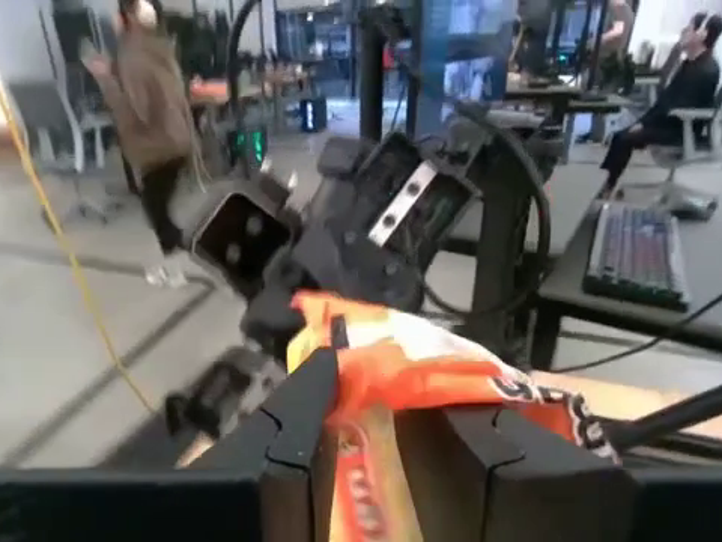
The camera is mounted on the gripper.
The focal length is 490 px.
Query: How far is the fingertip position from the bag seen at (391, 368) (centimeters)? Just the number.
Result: 2.0
